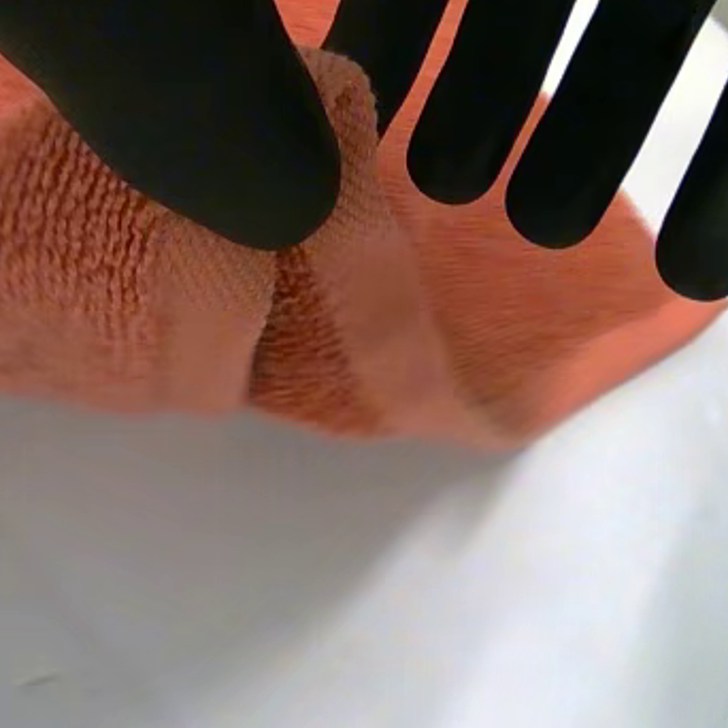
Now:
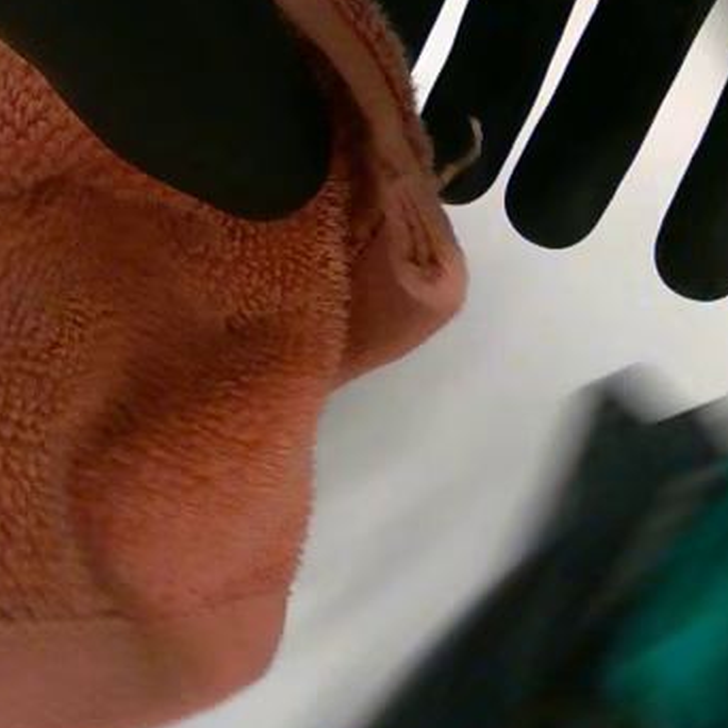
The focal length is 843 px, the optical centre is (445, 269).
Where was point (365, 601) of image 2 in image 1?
[688, 697]
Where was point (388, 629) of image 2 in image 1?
out of view
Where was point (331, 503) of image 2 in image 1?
[596, 587]
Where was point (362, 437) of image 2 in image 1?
[588, 490]
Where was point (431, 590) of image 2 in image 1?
out of view
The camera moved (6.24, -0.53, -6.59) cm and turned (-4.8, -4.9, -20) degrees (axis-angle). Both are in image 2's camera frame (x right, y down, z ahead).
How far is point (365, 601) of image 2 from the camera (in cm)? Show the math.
Same point in image 1: (688, 697)
Lens distortion: small
With the camera's turn undone = (688, 697) rotated by (4.8, 4.9, 20) degrees = (607, 688)
Disparity in x = 607 - 365 = 242 px
Pixels from centre = 607 - 445 = 162 px
Depth = (focal length × move right - pixels from centre × move ahead) / disparity = (843 × 6.24 - 162 × (-6.59)) / 242 = (5260.32 - (-1067.58)) / 242 = 6327.9 / 242 = 26.1 cm
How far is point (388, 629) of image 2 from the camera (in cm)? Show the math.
Same point in image 1: out of view, so can't triangulate
Depth by eye ≈ 26.1 cm
